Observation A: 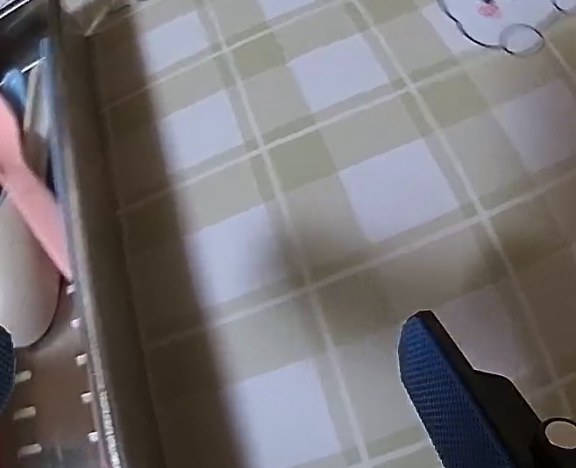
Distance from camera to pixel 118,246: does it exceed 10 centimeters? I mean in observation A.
yes
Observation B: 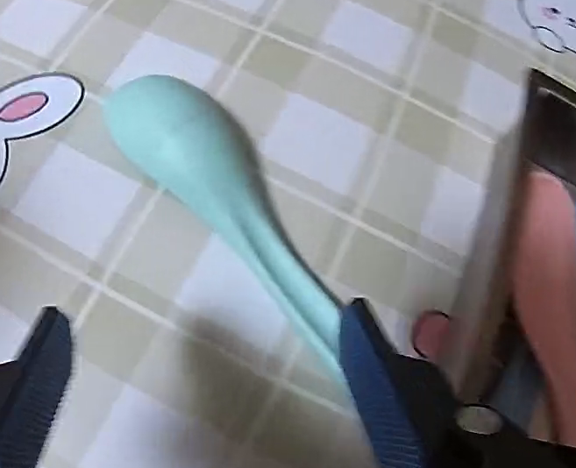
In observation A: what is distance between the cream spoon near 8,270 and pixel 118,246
Just about 5 centimeters.
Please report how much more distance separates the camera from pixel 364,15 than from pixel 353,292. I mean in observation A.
My estimate is 5 centimeters.
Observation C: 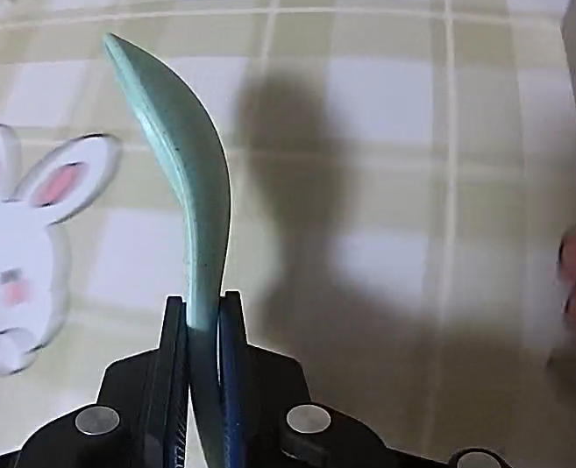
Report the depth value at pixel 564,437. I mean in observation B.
Depth: 15 centimeters.
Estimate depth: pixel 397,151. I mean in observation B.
21 centimeters or so.
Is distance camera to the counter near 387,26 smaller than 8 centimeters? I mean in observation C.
no
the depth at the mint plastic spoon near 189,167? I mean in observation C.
It's 11 centimeters away.
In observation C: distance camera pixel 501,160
Looks like 16 centimeters.
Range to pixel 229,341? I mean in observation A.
Somewhere near 19 centimeters.
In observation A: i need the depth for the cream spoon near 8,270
It's roughly 20 centimeters from the lens.
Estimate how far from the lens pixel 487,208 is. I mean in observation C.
Pixel 487,208 sits about 15 centimeters away.
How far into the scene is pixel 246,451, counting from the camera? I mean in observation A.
It's roughly 17 centimeters from the lens.
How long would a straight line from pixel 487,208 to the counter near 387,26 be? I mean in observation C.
Somewhere around 7 centimeters.
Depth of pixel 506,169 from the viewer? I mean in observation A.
It's roughly 19 centimeters from the lens.
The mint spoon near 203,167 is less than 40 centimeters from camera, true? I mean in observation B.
yes
